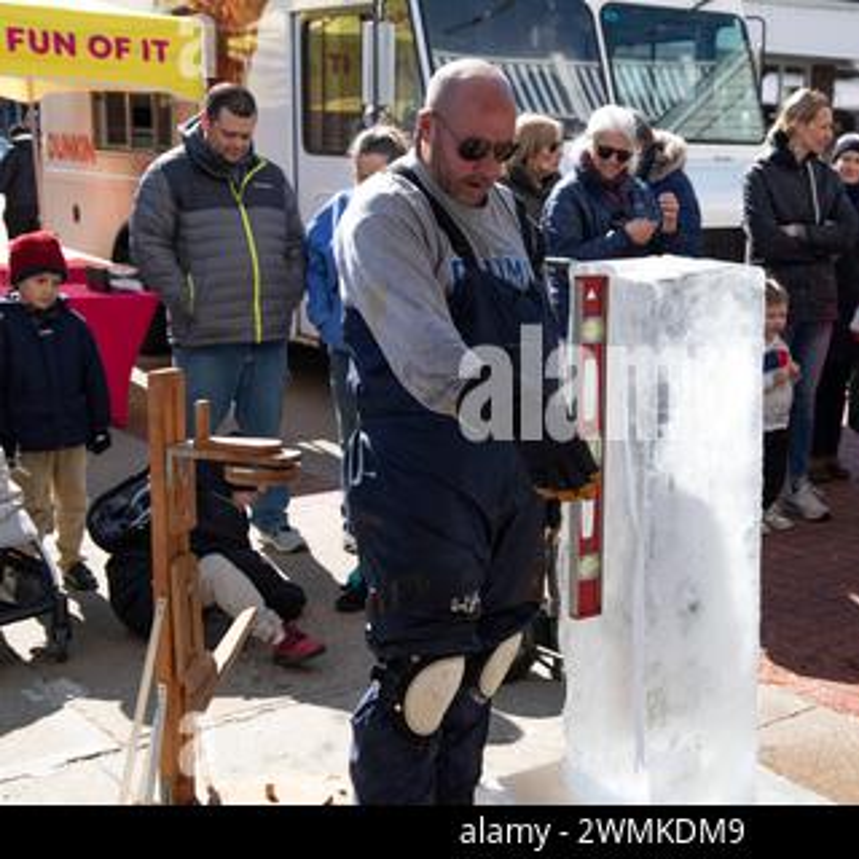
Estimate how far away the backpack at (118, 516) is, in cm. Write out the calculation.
Edges: (143, 468), (143, 547)
True span ≈ 27.8 cm
Span in the image = 547 - 468 = 79 px
Focal length ≈ 1340 px
Distance = focal length × true span / span in the image = 1340 × 27.8 / 79 = 471.5 cm
